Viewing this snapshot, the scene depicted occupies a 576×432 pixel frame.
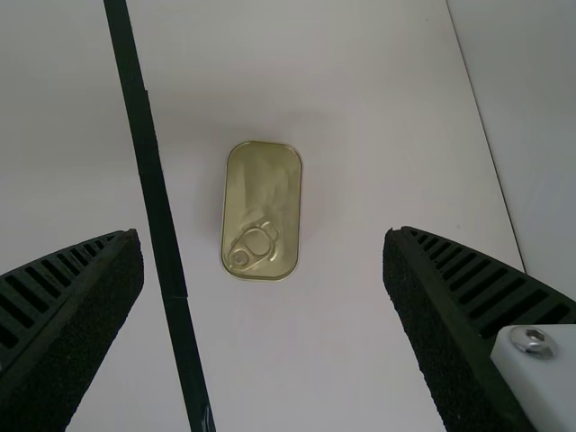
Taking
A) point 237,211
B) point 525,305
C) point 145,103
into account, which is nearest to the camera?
point 525,305

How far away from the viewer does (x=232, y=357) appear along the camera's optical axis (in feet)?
0.931

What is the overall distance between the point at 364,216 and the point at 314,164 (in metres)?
0.064

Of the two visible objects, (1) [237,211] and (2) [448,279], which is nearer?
(2) [448,279]

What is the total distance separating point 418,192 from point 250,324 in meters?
0.190

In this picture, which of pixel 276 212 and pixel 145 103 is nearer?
pixel 276 212

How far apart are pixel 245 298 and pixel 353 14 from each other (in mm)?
282

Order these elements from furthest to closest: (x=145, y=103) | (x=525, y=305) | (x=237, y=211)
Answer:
1. (x=145, y=103)
2. (x=237, y=211)
3. (x=525, y=305)

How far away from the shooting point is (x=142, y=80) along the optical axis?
0.991 ft

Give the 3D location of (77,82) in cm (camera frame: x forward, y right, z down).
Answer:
(29.4, -17.7, -11.2)

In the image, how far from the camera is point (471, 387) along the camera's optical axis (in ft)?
0.201

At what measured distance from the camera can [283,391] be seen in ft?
0.937

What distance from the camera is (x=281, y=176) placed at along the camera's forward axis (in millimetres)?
259

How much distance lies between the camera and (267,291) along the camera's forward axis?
11.58 inches

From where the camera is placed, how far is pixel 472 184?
333 millimetres

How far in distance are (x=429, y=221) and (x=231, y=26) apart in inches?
9.95

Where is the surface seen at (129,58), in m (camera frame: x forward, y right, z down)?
(0.303, -0.138, -0.136)

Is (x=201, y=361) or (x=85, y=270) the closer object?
(x=85, y=270)

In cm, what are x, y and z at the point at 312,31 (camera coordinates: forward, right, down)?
(32.9, 2.3, -17.2)

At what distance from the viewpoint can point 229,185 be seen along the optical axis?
25.4 centimetres

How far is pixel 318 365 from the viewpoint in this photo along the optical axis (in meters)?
0.292

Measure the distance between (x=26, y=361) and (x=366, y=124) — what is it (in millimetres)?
308

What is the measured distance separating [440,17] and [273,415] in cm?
40.0
